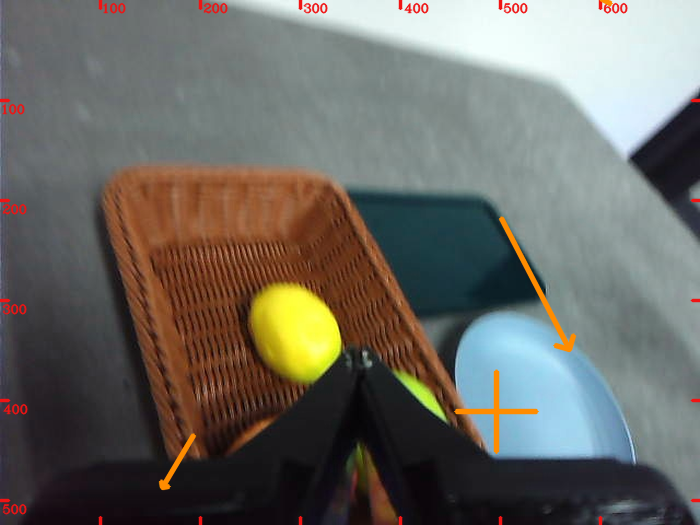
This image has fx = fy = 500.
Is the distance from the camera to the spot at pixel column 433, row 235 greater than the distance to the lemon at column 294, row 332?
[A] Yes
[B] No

[A] Yes

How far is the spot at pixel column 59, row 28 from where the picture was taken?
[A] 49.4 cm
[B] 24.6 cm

[A] 49.4 cm

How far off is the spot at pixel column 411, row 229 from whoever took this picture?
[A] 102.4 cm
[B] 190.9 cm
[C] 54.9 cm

[C] 54.9 cm

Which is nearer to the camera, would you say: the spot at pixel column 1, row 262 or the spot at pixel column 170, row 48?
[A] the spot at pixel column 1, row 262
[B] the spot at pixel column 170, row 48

[A] the spot at pixel column 1, row 262

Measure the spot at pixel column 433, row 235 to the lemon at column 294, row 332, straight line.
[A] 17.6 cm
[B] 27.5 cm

[B] 27.5 cm

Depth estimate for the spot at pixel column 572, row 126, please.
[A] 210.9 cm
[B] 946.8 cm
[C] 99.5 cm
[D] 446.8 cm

[C] 99.5 cm

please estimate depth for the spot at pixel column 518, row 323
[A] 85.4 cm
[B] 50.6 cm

[B] 50.6 cm

